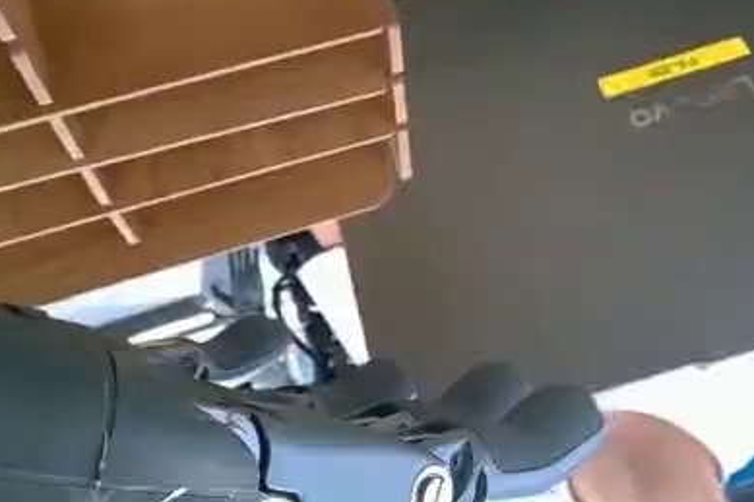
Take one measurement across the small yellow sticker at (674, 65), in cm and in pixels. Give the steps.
Real span ≈ 7.8 cm
Edges: (599, 89), (746, 44)
Span in pixels = √((746 − 599)² + (89 − 44)²) = 154 px
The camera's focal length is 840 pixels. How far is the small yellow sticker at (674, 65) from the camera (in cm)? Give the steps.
Depth = focal length × real span ÷ span in pixels = 840 × 7.8 ÷ 154 = 42.5 cm
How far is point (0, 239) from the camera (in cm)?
30.2
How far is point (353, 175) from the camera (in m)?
0.333
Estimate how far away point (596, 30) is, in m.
0.455
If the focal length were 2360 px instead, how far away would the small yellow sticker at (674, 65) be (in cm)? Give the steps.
Depth = focal length × real span ÷ span in pixels = 2360 × 7.8 ÷ 154 = 119.5 cm
